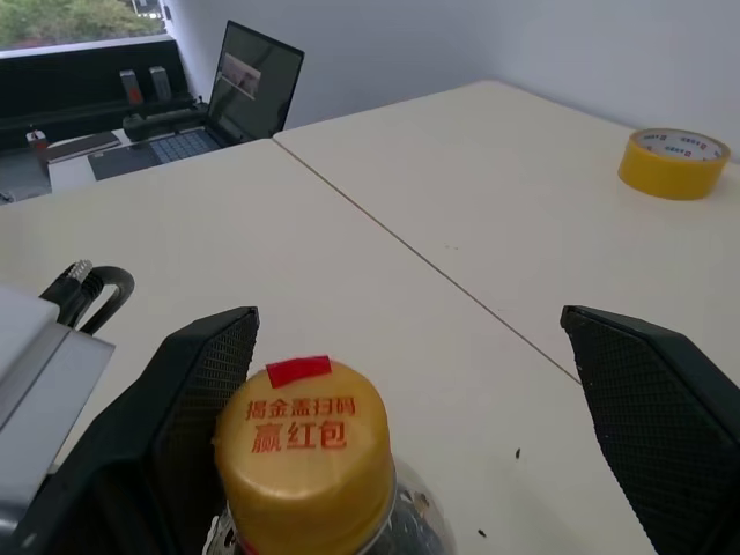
- From this vantage point, how far off is the yellow cap @ (303, 445)? Measure in centimetres.
- I'd say 7.2 cm.
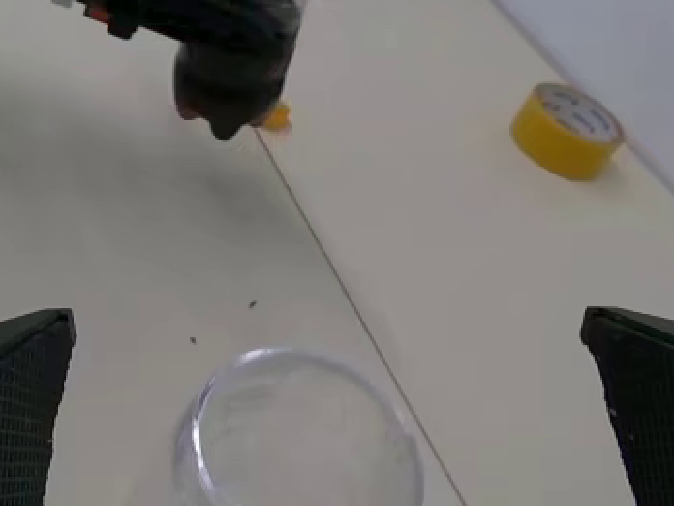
- From this vantage point, how far off is pixel (190, 251)? Measure in centimetres.
- I'd say 44.6 cm.
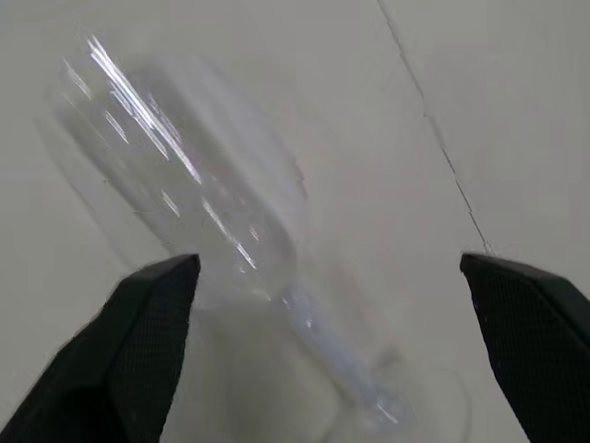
- From this vantage point, how far off is pixel (88, 253)? Measure in centimetres.
- I'd say 15.2 cm.
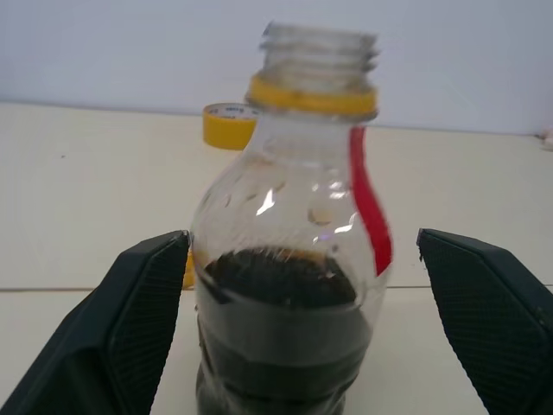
- From this vantage point, how far off is pixel (128, 282)? Measure in centimetres.
- I'd say 6.8 cm.
